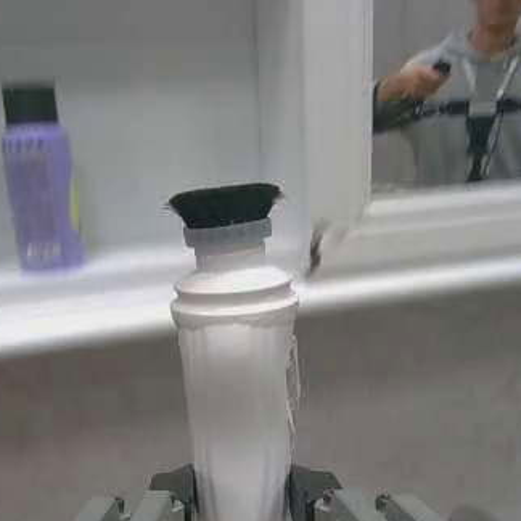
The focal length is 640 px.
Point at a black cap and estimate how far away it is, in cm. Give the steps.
Position in the image: (31, 105)
Endpoints: (4, 104), (55, 103)
Apparent size = √((55 - 4)² + (104 - 103)²) = 51 px
Real size ≈ 3.0 cm
Depth = focal length × real size / apparent size = 640 × 3.0 / 51 = 37.6 cm
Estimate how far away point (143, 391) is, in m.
0.518
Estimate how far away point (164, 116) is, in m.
0.462
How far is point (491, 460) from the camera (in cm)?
62.8
